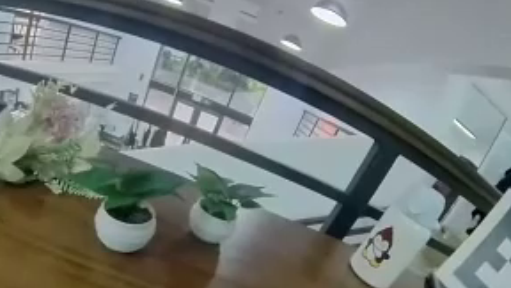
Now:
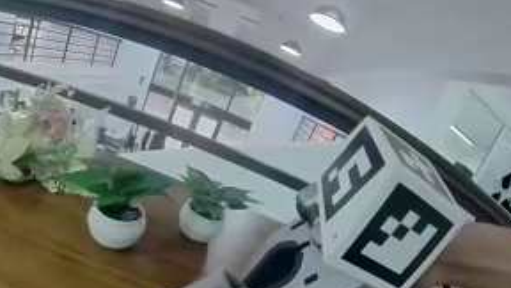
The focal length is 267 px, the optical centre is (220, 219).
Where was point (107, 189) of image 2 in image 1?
[115, 190]
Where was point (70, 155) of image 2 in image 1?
[74, 154]
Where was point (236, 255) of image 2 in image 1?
[249, 256]
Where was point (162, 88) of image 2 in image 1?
[162, 84]
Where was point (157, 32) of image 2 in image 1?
[158, 26]
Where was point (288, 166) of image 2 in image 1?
[295, 162]
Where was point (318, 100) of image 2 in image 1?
[325, 93]
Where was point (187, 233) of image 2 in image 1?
[198, 234]
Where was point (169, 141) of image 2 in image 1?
[170, 137]
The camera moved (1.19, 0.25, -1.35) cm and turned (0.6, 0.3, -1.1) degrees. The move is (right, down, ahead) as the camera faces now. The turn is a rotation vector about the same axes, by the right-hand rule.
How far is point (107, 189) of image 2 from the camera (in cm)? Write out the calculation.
Same point in image 1: (115, 190)
Lens distortion: small
With the camera's turn undone = (115, 190) rotated by (-0.6, -0.3, 1.1) degrees = (114, 191)
Disparity in x = 114 − 107 = 7 px, too small to triangulate
Depth ≈ 25.0 cm
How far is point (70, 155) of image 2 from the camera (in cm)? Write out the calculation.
Same point in image 1: (74, 154)
Lens distortion: too large to triangulate
Depth ≈ 33.2 cm
